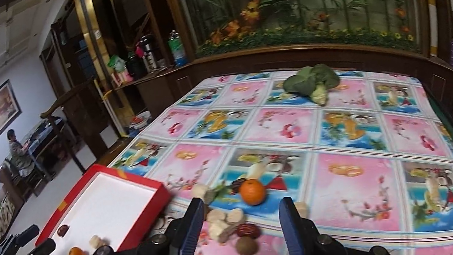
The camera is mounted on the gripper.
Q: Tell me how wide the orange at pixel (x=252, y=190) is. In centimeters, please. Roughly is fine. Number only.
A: 3
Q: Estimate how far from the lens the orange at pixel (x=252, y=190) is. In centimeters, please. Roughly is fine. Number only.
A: 24
